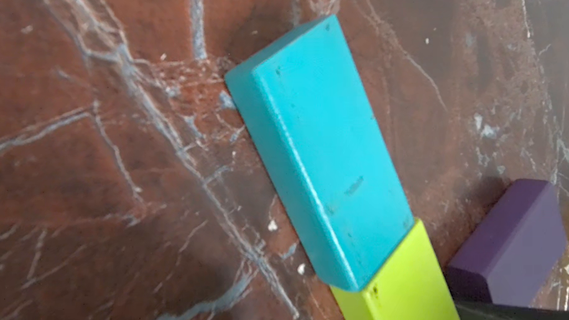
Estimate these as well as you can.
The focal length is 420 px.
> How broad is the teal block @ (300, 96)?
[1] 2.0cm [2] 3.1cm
2
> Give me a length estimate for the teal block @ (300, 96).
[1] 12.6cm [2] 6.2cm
2
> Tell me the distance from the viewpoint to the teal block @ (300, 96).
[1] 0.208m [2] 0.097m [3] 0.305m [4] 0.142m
2
